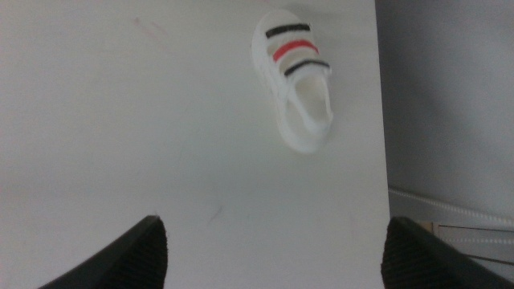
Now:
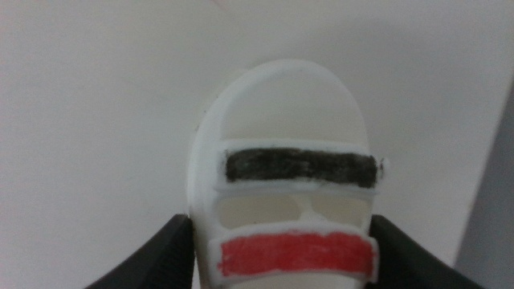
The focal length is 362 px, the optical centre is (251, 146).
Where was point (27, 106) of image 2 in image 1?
[212, 52]
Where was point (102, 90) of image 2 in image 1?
[237, 43]
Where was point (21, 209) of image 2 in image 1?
[213, 90]
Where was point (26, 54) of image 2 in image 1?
[209, 35]
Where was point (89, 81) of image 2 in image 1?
[232, 41]
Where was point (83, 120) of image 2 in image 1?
[232, 54]
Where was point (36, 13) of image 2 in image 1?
[211, 20]
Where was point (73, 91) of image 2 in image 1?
[227, 45]
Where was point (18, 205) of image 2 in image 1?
[212, 88]
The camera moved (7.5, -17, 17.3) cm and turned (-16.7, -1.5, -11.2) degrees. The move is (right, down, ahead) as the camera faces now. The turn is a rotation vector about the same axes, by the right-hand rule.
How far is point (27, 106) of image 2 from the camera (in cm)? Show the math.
In image 1: (212, 52)
Lens distortion: small
Corrected for the turn = (212, 52) rotated by (16.7, 1.5, 11.2) degrees = (250, -79)
Parallax in x = 250 - 27 = 223 px
Pixels from centre = 250 - 251 = -1 px
Depth = (focal length * move right - pixels from centre * move ahead) / parallax = (362 * 7.5 - (-1) * 17.3) / 223 = (2715 - (-17.3)) / 223 = 2732.3 / 223 = 12.3 cm
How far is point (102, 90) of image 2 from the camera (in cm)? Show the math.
In image 1: (237, 43)
Lens distortion: small
Corrected for the turn = (237, 43) rotated by (16.7, 1.5, 11.2) degrees = (280, -85)
Parallax in x = 280 - 102 = 178 px
Pixels from centre = 280 - 251 = 29 px
Depth = (focal length * move right - pixels from centre * move ahead) / parallax = (362 * 7.5 - 29 * 17.3) / 178 = (2715 - 501.7) / 178 = 2213.3 / 178 = 12.4 cm
